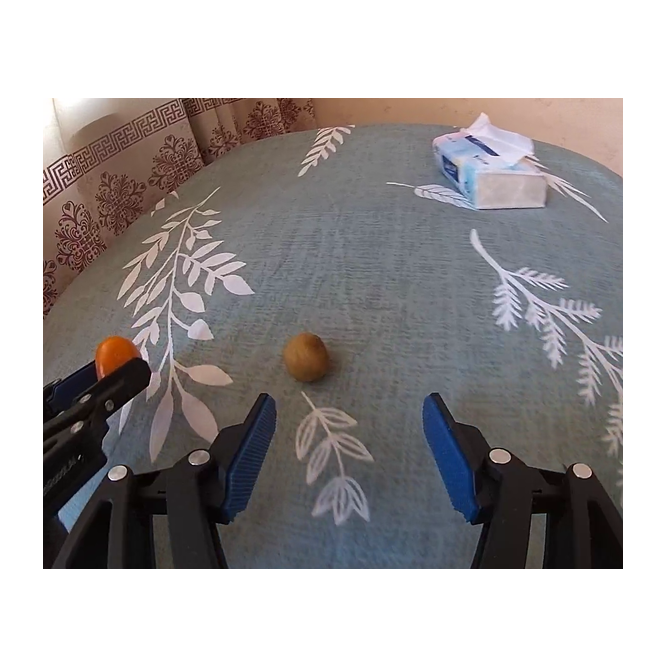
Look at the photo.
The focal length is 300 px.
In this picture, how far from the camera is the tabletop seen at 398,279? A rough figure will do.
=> 208 millimetres
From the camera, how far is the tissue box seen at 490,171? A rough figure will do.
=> 216 millimetres
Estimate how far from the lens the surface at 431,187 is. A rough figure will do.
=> 286 millimetres
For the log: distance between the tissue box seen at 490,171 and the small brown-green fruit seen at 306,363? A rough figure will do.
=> 238 millimetres
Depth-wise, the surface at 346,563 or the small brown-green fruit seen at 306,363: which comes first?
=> The surface at 346,563
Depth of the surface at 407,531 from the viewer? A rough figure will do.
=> 110 millimetres
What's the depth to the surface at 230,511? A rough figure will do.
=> 65 millimetres
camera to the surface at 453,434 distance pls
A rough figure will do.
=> 85 millimetres
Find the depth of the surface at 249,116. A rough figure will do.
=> 603 millimetres
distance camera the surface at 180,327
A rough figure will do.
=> 220 millimetres
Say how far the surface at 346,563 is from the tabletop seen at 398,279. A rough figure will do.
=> 182 millimetres
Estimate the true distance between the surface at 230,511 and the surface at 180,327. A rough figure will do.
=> 191 millimetres
